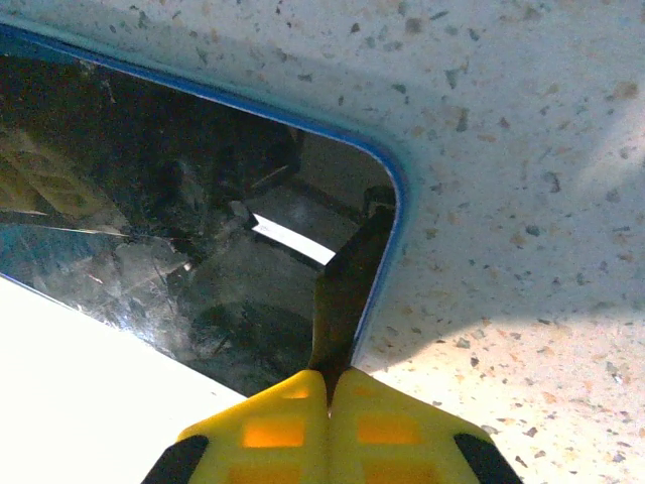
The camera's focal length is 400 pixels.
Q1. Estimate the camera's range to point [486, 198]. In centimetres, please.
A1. 8.4 cm

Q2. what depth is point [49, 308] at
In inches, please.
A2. 5.4 in

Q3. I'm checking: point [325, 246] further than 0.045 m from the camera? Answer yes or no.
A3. Yes

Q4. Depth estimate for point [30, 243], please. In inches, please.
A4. 4.6 in

